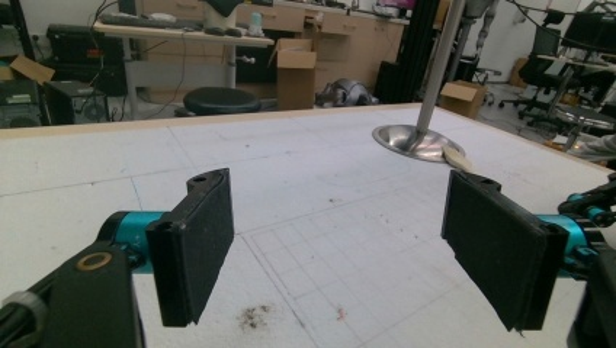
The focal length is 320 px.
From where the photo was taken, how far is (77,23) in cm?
239.4

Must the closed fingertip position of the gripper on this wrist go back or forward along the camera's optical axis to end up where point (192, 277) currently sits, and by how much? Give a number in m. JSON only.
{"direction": "back", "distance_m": 0.043}

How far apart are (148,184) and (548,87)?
417.8cm

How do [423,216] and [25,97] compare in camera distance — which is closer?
[423,216]

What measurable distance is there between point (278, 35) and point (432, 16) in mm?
1589

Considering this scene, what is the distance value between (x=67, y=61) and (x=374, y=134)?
8.941ft

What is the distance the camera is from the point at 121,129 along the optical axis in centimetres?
41.9

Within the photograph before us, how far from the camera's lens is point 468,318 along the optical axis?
21.6cm

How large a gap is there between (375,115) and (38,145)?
1.735 feet

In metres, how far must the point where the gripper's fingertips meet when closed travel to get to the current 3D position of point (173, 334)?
0.138

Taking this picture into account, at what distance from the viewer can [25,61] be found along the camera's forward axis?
204.3 cm

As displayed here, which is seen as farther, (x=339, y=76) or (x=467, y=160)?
(x=339, y=76)

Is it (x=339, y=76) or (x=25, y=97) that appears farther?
(x=339, y=76)

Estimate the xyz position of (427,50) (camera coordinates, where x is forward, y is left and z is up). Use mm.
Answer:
(1481, -565, 586)

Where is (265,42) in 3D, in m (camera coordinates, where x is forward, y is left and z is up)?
(1.592, 0.218, 0.665)

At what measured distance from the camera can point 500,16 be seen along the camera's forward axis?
3.502 meters

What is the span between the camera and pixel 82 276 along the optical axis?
56mm

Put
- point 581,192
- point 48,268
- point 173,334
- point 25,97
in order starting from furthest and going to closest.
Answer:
point 25,97 > point 581,192 > point 48,268 > point 173,334

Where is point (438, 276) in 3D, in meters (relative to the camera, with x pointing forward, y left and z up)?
(0.248, -0.103, -0.081)

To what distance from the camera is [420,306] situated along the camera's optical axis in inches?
8.64

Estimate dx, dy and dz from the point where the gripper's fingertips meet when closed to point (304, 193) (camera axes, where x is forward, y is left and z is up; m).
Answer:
(0.221, 0.014, -0.013)

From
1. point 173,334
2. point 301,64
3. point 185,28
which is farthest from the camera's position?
point 301,64

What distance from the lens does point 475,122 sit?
0.686 m

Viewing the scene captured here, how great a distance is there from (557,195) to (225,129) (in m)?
0.460

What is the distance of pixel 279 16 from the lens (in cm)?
256.9

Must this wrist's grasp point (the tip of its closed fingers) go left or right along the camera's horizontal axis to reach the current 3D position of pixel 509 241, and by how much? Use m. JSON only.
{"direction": "right", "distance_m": 0.037}

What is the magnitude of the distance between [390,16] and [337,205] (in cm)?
335.8
